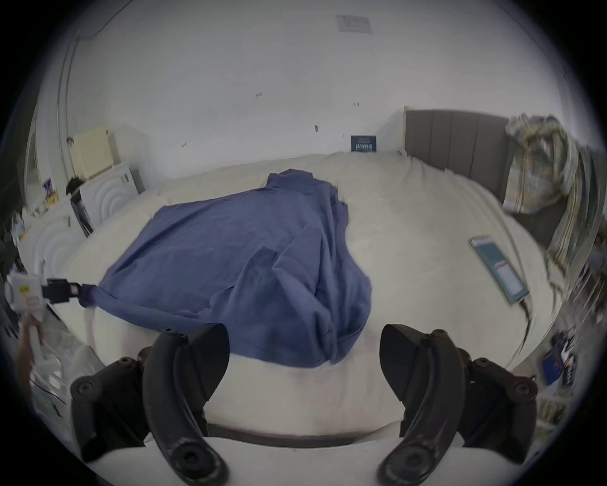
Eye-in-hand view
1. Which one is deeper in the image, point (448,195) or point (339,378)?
Point (448,195).
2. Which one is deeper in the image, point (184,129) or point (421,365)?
Point (184,129).
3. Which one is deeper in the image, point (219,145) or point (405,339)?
Point (219,145).
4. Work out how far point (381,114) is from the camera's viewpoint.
About 90.4 cm.
